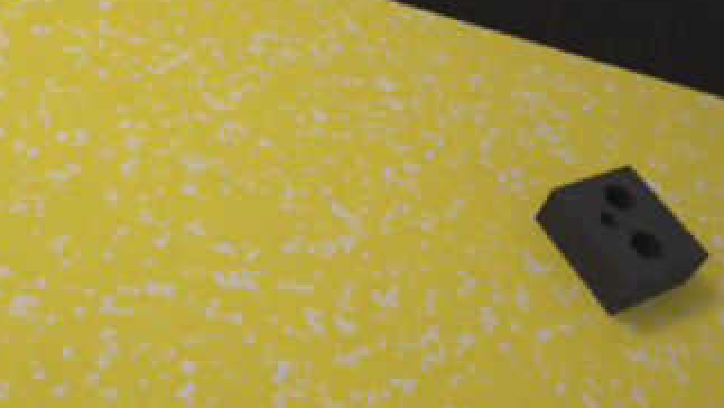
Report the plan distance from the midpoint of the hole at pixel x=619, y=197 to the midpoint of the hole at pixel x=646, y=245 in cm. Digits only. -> 4.9
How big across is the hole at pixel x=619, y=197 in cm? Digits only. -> 2.8
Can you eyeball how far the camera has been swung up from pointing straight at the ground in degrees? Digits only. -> 42
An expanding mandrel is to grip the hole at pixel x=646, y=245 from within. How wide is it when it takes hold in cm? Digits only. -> 2.9
